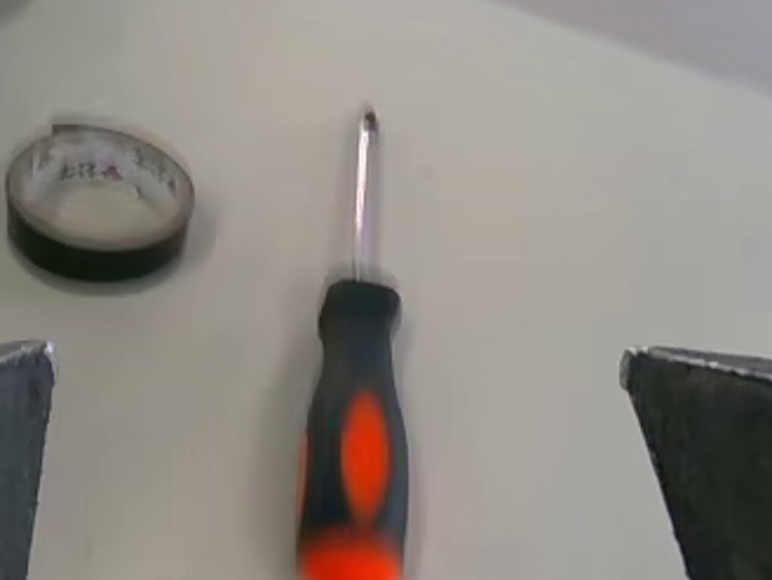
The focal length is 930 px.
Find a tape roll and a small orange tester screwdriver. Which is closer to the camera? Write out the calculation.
Tape roll: at (99, 198), depth ≈ 25.9 cm
Small orange tester screwdriver: at (355, 466), depth ≈ 20.8 cm
Comparison: 20.8 < 25.9
Answer: small orange tester screwdriver
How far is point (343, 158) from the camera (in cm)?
30.1
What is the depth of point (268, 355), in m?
0.241
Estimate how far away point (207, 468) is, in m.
0.217
